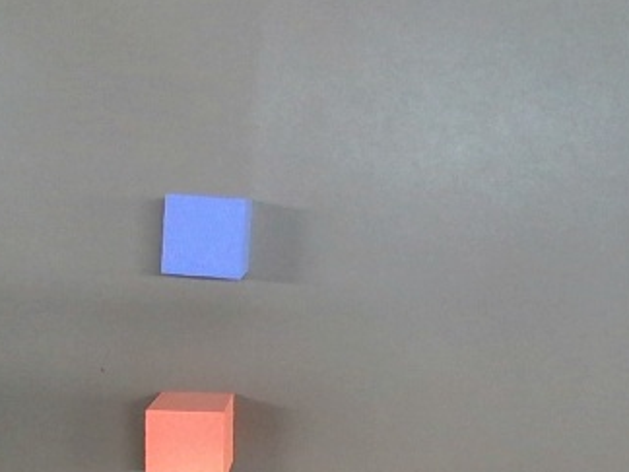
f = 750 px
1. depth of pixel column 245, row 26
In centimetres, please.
Approximately 61.3 centimetres.
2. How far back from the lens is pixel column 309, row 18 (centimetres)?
About 61.1 centimetres.
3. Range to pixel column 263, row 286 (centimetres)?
It's roughly 62.4 centimetres from the lens.
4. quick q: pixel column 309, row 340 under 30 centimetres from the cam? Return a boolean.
False
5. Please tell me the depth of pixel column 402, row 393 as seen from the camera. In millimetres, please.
Somewhere near 626 millimetres.
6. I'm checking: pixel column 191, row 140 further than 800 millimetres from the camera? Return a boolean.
False
